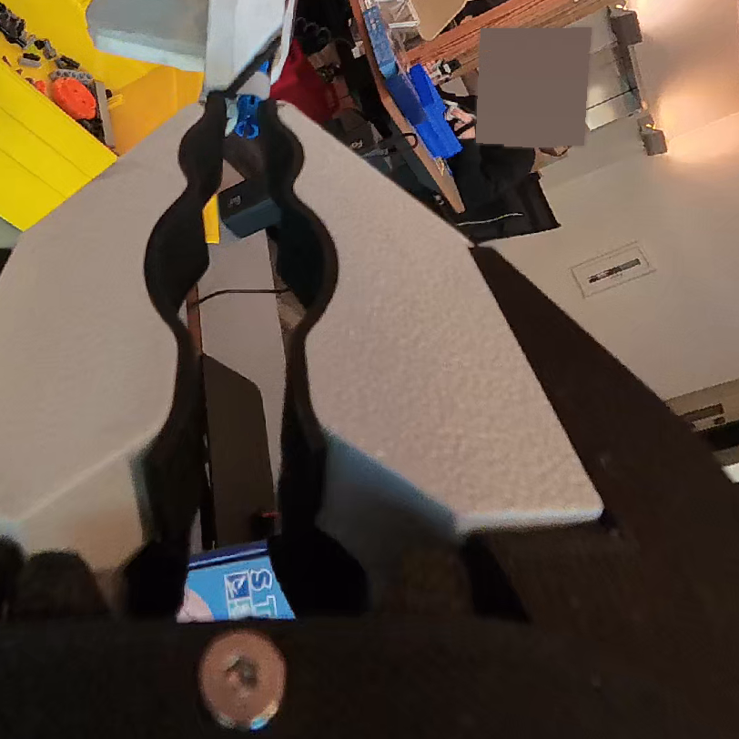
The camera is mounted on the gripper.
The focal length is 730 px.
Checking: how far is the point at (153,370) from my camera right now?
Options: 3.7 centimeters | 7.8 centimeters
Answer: 7.8 centimeters
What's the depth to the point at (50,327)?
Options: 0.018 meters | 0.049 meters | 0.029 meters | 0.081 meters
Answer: 0.081 meters
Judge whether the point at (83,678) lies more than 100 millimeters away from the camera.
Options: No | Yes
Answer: No
